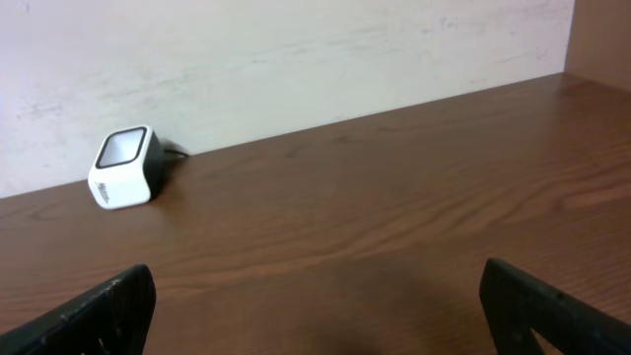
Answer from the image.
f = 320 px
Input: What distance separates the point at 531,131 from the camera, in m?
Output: Approx. 0.440 m.
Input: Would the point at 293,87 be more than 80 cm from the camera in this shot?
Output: No.
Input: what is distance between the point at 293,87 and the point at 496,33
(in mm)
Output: Approx. 357 mm.
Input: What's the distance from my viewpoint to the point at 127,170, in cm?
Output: Approx. 45.5 cm.
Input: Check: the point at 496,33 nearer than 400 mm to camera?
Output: No.
